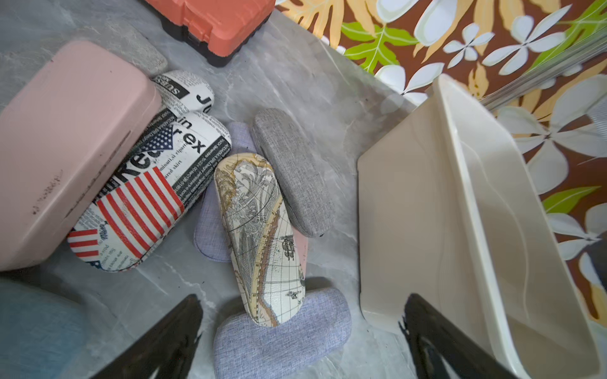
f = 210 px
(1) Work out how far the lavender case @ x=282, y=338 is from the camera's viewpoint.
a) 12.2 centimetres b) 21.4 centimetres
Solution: b) 21.4 centimetres
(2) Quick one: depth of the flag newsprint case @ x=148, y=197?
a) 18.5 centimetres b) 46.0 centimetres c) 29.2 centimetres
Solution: a) 18.5 centimetres
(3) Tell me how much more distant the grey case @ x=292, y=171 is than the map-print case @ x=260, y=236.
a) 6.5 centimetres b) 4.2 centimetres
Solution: b) 4.2 centimetres
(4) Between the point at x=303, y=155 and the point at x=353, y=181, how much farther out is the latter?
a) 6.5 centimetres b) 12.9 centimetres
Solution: b) 12.9 centimetres
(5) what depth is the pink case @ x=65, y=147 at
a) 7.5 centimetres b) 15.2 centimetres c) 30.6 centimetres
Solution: b) 15.2 centimetres
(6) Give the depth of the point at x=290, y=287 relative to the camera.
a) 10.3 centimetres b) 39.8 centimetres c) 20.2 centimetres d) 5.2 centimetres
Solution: c) 20.2 centimetres
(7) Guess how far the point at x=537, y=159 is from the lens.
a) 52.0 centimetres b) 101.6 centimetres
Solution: a) 52.0 centimetres
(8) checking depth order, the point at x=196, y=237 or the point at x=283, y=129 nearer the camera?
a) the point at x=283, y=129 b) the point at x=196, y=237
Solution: b) the point at x=196, y=237
